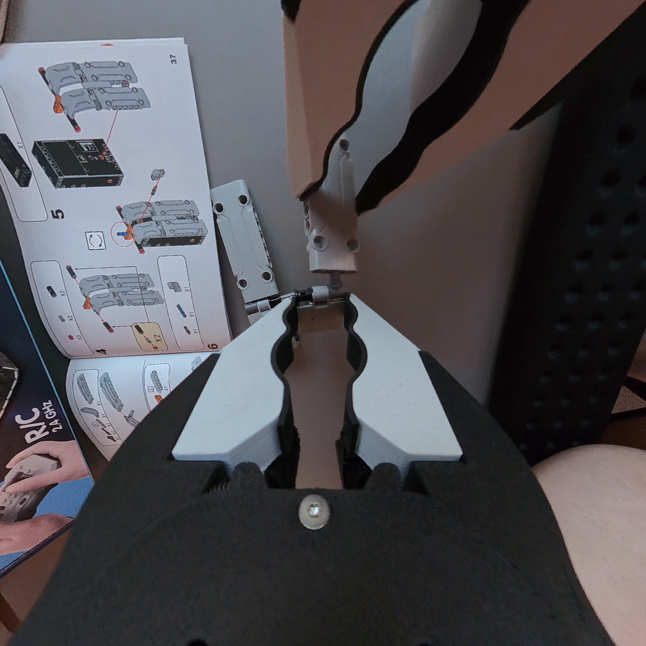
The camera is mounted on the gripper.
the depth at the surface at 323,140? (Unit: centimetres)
8.6
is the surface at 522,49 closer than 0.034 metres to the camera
no
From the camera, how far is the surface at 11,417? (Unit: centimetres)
16.3
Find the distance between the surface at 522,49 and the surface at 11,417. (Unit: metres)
0.284
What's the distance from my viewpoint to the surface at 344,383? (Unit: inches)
8.9
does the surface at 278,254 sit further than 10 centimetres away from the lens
yes
